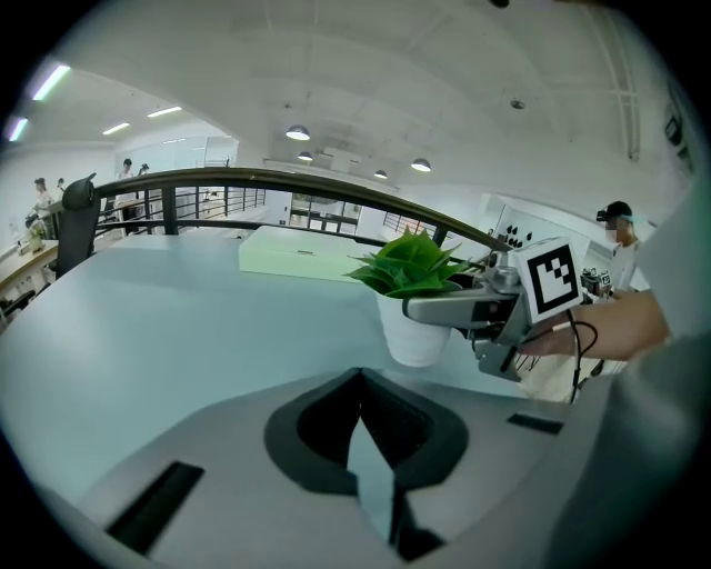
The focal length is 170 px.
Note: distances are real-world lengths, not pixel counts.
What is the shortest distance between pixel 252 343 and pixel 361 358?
0.520ft

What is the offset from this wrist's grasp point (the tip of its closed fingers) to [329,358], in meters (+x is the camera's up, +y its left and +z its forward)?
(-0.046, 0.045, 0.115)

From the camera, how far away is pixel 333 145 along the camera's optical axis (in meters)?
5.251

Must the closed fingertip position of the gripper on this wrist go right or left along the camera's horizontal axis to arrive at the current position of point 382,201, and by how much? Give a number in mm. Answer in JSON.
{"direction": "right", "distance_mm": 116}

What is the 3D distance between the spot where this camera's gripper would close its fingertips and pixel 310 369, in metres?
0.126

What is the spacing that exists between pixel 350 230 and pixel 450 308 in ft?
29.085

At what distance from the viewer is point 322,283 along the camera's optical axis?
0.403 meters

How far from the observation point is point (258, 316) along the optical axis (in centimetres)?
25.8

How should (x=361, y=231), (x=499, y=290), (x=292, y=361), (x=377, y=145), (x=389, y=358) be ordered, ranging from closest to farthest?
(x=499, y=290) → (x=292, y=361) → (x=389, y=358) → (x=377, y=145) → (x=361, y=231)

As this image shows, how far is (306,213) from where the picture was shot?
7.489m

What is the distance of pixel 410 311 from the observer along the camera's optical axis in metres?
0.148

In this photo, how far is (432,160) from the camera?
14.429ft

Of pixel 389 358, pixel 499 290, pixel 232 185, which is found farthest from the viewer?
pixel 232 185

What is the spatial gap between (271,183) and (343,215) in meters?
8.037

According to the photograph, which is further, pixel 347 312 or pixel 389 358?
pixel 347 312

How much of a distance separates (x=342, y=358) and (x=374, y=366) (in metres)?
0.048

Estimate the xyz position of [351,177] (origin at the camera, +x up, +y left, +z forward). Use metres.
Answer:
(4.744, 0.165, 6.450)

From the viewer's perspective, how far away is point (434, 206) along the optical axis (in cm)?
501.4

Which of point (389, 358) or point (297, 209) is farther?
point (297, 209)

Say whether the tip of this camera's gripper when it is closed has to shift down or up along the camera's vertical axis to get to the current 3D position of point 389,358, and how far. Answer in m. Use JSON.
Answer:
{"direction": "down", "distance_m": 0.058}

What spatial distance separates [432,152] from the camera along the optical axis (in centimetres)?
427.9

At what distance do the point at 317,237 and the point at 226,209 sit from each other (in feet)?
14.947

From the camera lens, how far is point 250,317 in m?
0.251

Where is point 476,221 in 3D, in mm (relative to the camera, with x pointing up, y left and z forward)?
(1751, -3188, 3729)

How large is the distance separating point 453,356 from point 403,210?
27.27 inches

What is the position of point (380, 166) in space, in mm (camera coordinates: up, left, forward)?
(5140, -1055, 6155)

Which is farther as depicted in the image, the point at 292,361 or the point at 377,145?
the point at 377,145
